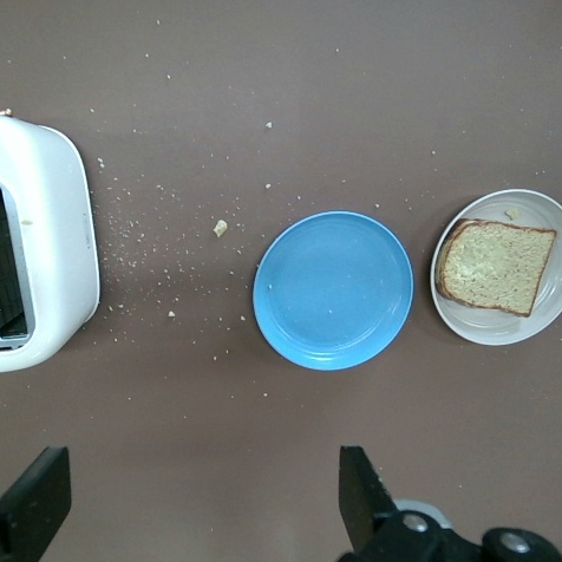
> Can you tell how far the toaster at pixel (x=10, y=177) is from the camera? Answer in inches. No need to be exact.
about 14 inches
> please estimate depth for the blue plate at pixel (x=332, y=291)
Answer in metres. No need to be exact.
about 0.57 metres
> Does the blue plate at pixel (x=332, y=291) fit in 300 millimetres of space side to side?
yes
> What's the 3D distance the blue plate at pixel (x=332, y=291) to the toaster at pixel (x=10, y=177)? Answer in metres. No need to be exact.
about 0.38 metres
